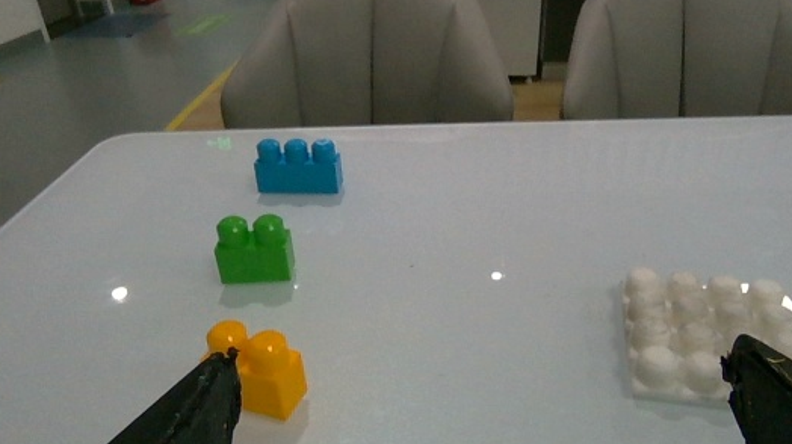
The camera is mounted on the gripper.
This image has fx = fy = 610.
(1) Distance from the end of the fingers to the yellow block at [260, 367], please. Measure in cm. Use a full sentence.
Solution: The yellow block at [260, 367] sits 32.5 centimeters from the gripper's fingertips.
